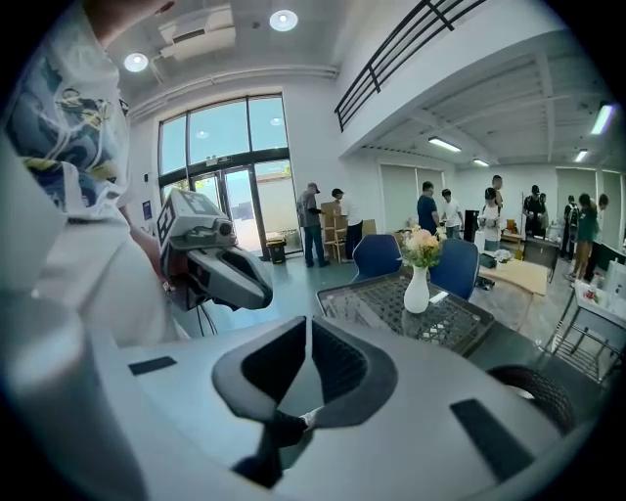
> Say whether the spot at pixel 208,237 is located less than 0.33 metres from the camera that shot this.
yes
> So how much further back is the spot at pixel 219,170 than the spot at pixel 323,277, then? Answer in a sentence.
The spot at pixel 219,170 is 0.52 metres farther back.
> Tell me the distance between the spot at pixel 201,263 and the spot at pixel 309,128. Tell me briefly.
~4.28 metres
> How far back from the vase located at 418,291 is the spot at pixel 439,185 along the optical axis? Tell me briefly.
3.52 metres more distance.
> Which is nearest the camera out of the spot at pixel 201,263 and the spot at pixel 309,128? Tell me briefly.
The spot at pixel 201,263, it seems.
